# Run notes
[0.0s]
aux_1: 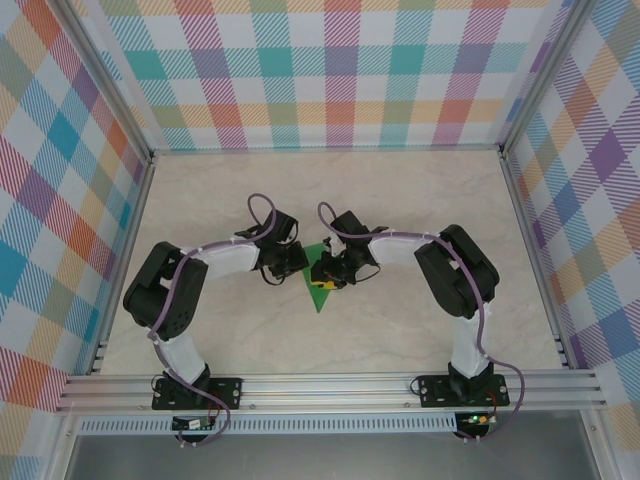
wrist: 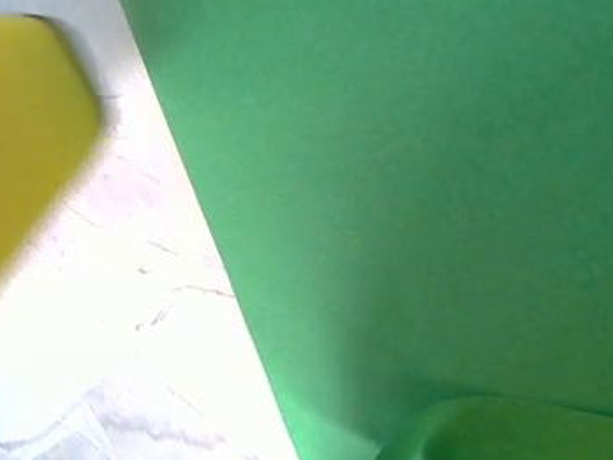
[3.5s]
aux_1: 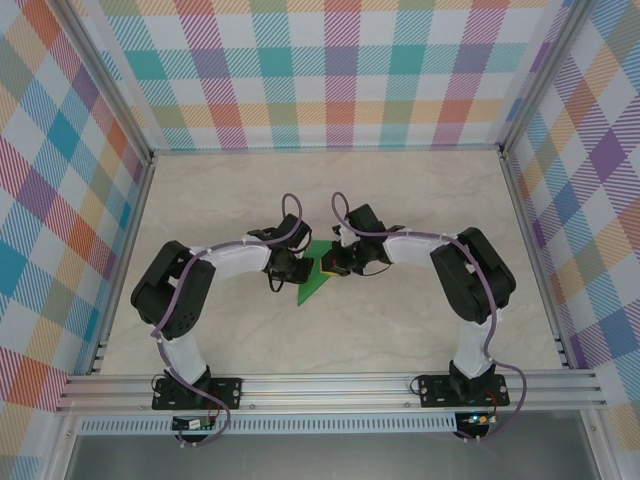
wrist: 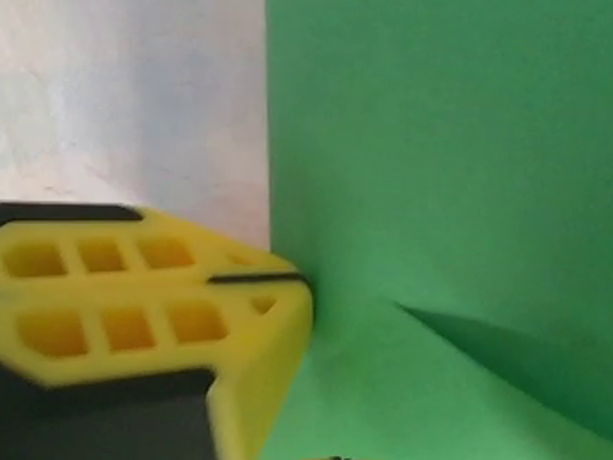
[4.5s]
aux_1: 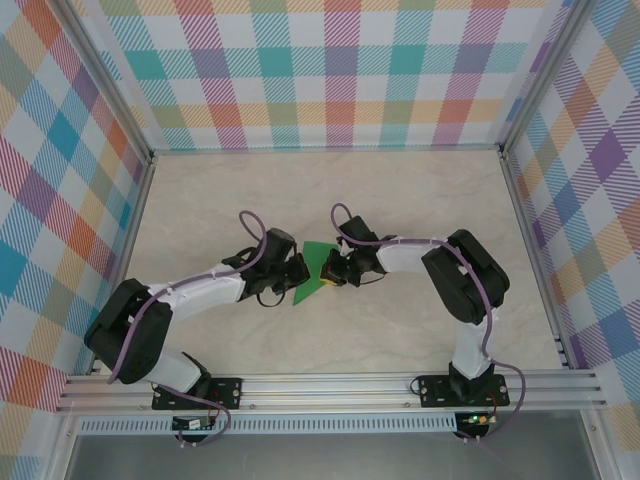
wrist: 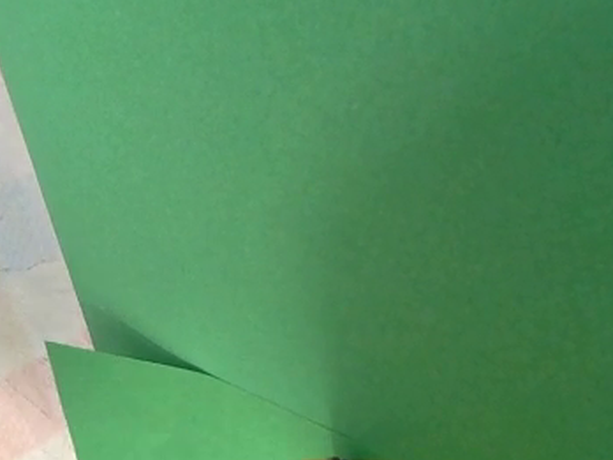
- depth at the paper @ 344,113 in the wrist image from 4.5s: 0.07 m
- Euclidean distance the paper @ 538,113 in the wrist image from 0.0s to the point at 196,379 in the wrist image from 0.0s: 0.09 m
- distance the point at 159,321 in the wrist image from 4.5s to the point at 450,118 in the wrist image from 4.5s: 0.07 m
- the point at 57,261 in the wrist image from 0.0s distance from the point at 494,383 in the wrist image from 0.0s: 0.11 m
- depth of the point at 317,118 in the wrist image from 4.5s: 0.07 m
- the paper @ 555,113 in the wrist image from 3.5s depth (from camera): 0.09 m
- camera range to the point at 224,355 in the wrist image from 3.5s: 0.12 m
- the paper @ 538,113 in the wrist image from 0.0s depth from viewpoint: 0.06 m
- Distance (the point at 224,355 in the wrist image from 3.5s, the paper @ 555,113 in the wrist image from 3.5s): 0.06 m
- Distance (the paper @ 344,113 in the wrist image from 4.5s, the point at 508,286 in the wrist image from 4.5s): 0.02 m
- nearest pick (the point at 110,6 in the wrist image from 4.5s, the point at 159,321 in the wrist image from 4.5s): The point at 110,6 in the wrist image from 4.5s
